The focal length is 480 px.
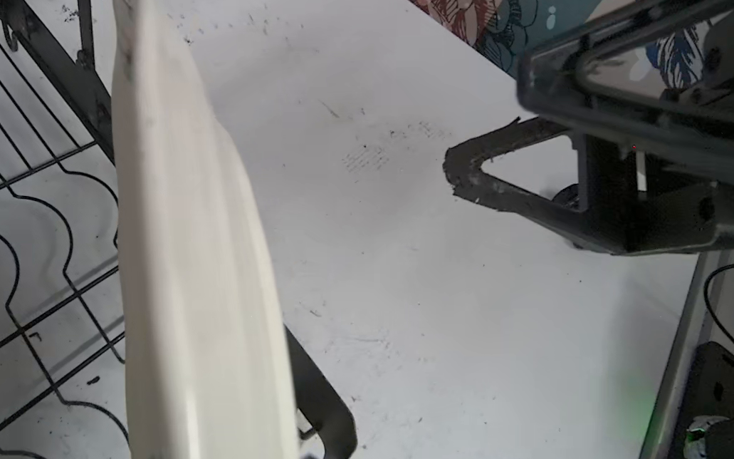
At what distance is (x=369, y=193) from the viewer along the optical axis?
420mm

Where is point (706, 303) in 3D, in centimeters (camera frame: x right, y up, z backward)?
(28.8, -5.9, -50.9)

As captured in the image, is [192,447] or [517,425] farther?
[517,425]

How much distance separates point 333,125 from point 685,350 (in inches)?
13.38

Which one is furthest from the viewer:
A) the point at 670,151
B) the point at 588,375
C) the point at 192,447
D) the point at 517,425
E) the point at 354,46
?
the point at 354,46

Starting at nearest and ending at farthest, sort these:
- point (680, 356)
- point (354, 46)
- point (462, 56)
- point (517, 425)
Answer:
point (517, 425)
point (680, 356)
point (354, 46)
point (462, 56)

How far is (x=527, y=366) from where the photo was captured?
1.319 ft

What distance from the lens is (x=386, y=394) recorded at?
0.34 meters

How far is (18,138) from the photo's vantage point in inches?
11.53

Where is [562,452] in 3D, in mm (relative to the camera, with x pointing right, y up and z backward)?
(127, -142, -379)

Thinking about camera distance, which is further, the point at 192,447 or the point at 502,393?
the point at 502,393

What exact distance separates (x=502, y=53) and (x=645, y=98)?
1.838 feet

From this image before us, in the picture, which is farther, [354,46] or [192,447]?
[354,46]

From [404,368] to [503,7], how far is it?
1.474ft

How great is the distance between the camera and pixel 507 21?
627mm

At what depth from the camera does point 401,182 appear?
1.448 feet

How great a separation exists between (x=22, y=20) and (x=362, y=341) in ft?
1.08

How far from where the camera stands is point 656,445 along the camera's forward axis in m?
0.41

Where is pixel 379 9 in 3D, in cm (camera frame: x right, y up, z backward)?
(1.0, 24.0, -56.6)

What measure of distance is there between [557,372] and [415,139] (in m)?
0.21

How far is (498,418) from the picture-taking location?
0.37m

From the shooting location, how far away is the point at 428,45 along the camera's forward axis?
0.56m

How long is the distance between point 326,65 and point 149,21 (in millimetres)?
422
